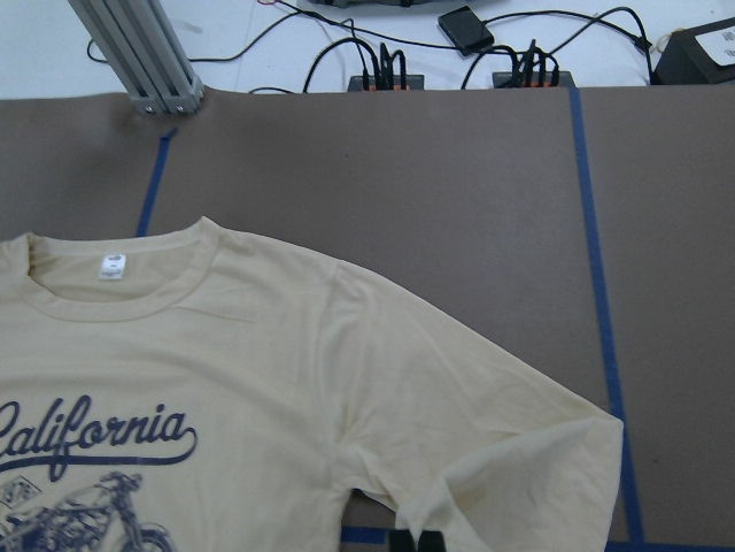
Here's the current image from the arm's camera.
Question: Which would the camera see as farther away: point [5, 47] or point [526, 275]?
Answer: point [5, 47]

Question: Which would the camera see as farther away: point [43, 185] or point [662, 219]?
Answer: point [43, 185]

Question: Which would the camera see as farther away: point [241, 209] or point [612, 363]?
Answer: point [241, 209]

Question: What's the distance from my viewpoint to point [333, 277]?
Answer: about 0.450 m

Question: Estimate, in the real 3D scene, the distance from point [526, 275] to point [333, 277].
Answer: about 0.160 m

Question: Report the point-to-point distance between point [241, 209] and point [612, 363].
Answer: about 0.338 m

